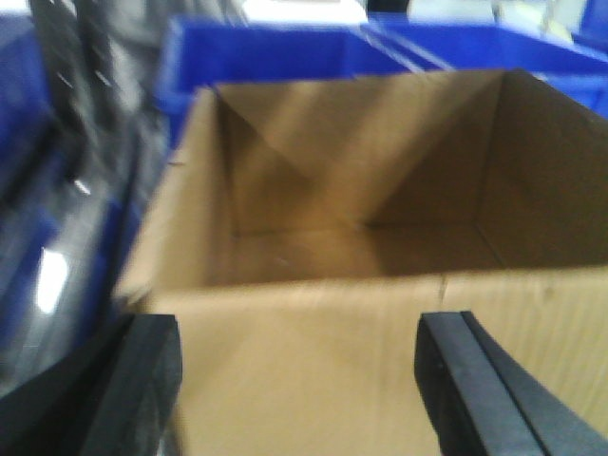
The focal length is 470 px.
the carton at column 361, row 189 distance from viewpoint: 54.5 centimeters
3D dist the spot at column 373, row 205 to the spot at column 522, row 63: 53.1 centimeters
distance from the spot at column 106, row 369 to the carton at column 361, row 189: 47.1 centimeters
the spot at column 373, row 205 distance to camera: 55.8 centimeters
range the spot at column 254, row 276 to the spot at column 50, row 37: 54.4 centimeters
